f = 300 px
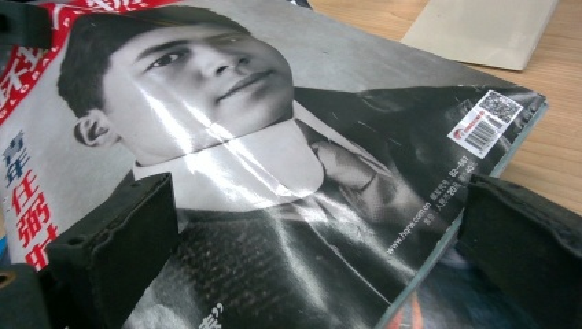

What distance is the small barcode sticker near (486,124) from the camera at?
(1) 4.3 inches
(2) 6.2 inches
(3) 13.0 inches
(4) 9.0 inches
1
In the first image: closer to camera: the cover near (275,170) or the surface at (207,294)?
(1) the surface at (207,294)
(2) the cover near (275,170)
1
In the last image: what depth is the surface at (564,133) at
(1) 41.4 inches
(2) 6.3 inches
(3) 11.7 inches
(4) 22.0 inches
2
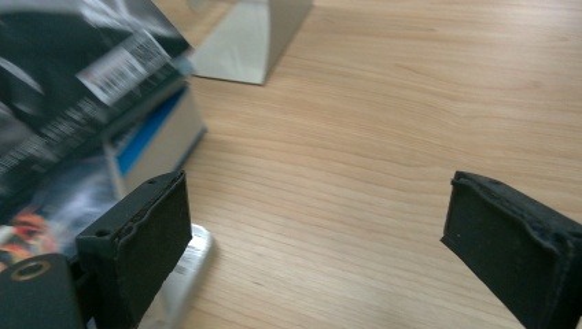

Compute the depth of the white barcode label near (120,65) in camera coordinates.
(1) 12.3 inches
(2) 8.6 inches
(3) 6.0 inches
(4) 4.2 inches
3
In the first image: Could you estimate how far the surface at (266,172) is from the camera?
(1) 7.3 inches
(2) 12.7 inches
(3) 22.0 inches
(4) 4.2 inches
4
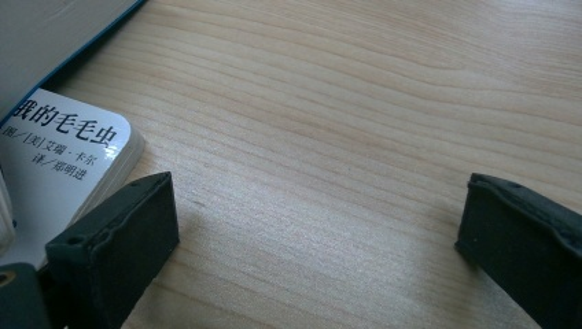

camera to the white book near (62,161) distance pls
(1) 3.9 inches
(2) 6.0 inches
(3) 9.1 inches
1
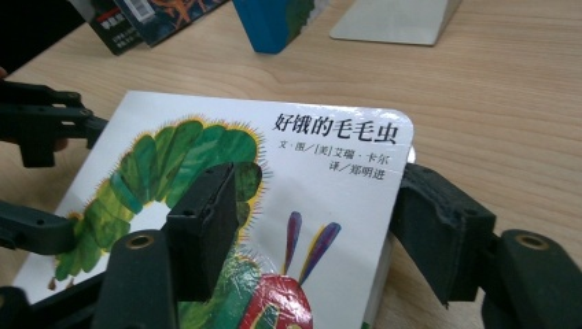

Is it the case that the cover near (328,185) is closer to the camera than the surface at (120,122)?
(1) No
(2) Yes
2
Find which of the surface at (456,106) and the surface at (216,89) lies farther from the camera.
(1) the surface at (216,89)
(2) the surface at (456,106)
1
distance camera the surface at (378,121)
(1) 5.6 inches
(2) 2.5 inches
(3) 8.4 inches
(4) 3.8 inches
4
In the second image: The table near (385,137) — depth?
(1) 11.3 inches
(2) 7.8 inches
2
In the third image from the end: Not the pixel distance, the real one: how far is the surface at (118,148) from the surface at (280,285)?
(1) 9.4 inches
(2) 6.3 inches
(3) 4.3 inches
3
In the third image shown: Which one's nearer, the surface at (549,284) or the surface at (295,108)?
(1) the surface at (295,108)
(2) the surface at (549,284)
2
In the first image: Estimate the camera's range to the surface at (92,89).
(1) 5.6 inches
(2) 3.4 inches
1
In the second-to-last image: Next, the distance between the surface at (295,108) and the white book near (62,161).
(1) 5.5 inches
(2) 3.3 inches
2
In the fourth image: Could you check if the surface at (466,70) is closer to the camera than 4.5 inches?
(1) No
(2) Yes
1
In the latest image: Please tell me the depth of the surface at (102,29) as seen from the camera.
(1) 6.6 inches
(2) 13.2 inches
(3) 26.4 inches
2
